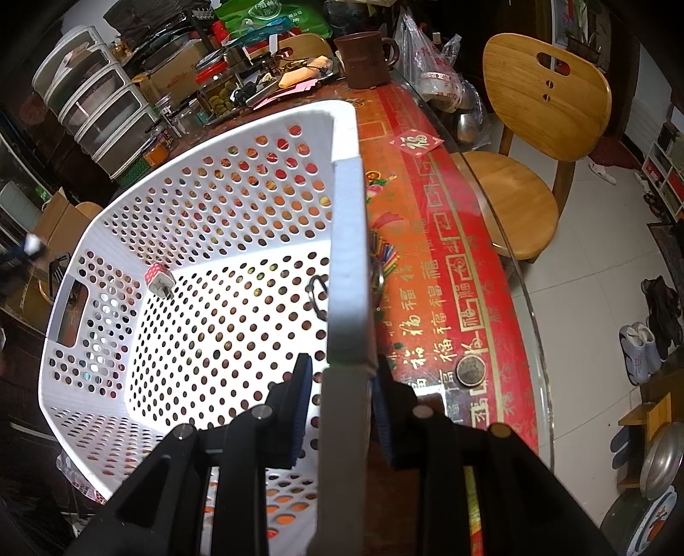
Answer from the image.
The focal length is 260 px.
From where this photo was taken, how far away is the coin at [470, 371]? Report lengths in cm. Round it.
Somewhere near 16 cm.
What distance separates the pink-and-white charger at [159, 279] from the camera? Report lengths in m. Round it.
Roughly 0.24 m.
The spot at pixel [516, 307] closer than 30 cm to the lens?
yes
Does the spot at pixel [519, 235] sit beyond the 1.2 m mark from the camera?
no
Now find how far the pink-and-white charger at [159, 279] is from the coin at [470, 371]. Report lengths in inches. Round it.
Around 12 in.
